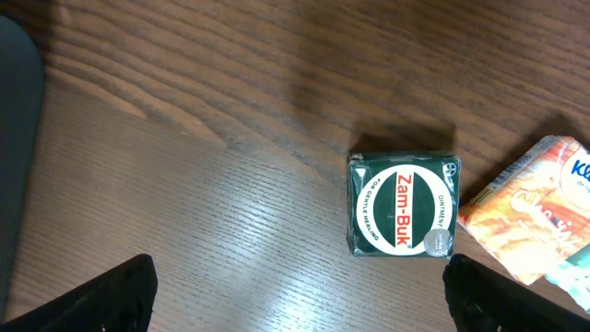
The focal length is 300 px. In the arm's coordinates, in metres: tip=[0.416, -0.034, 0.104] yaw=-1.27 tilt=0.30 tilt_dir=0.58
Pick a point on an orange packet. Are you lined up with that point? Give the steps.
Orange packet: pixel (525, 218)
Going straight down, the gripper lands at: (310, 189)
Error right in the image ~ 0.123 m
Error up in the image ~ -0.006 m
Image right, in the arm's axes = (cos(yaw), sin(yaw)) = (cos(-1.27), sin(-1.27)) = (0.296, -0.955)
Image up, in the arm's axes = (-sin(yaw), cos(yaw)) = (0.955, 0.296)
Move = error right * image right + error up * image up = 0.123 * (0.296, -0.955) + (-0.006) * (0.955, 0.296) = (0.031, -0.119) m
Goal = tip + move = (0.416, -0.034) + (0.031, -0.119) = (0.447, -0.153) m
Length of the move = sqrt(0.031**2 + (-0.119)**2) = 0.123 m
Lined up (within 0.02 m)? 0.123 >= 0.02, so no
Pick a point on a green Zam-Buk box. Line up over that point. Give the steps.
Green Zam-Buk box: pixel (402, 183)
Going straight down, the gripper lands at: (310, 189)
Error right in the image ~ 0.055 m
Error up in the image ~ 0.011 m
Image right, in the arm's axes = (cos(yaw), sin(yaw)) = (cos(-1.27), sin(-1.27)) = (0.296, -0.955)
Image up, in the arm's axes = (-sin(yaw), cos(yaw)) = (0.955, 0.296)
Move = error right * image right + error up * image up = 0.055 * (0.296, -0.955) + 0.011 * (0.955, 0.296) = (0.027, -0.049) m
Goal = tip + move = (0.416, -0.034) + (0.027, -0.049) = (0.443, -0.083) m
Length of the move = sqrt(0.027**2 + (-0.049)**2) = 0.056 m
Already lined up (within 0.02 m)? 0.056 >= 0.02, so no
